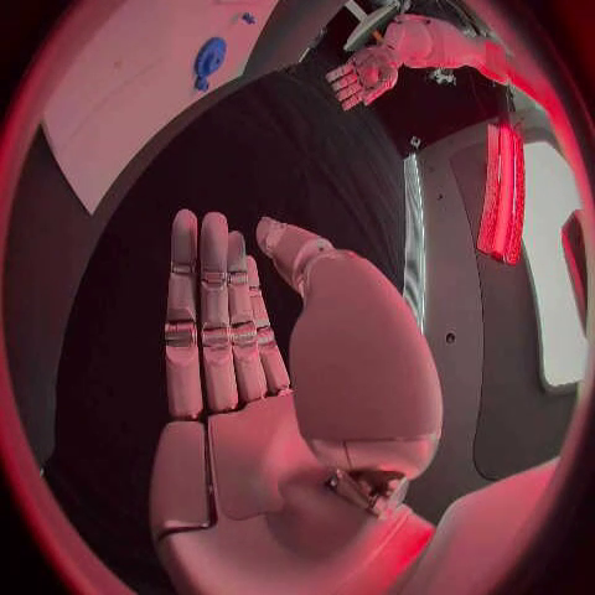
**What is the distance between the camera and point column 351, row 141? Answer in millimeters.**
1100 mm

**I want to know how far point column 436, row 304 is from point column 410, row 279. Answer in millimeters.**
351 mm

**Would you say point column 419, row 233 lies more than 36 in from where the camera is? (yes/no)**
Yes

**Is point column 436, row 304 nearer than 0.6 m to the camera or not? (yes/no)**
No

